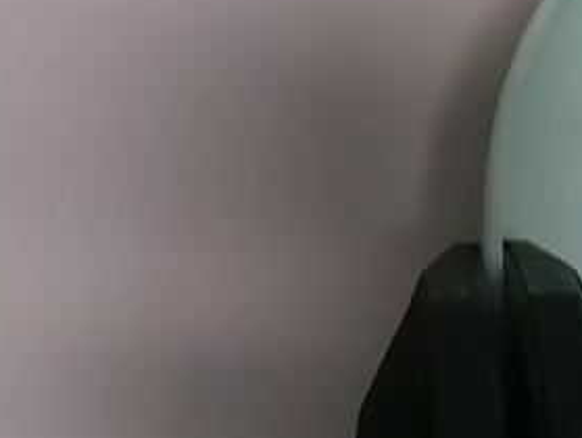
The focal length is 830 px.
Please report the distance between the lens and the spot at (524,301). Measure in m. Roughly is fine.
0.10 meters

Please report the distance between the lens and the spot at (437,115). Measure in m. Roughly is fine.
0.14 meters

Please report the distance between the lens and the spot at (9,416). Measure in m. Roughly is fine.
0.15 meters

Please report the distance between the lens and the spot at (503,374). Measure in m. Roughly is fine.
0.09 meters

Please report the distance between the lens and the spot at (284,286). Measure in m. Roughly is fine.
0.14 meters

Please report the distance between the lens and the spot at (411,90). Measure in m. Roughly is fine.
0.15 meters

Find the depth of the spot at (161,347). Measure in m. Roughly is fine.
0.15 meters

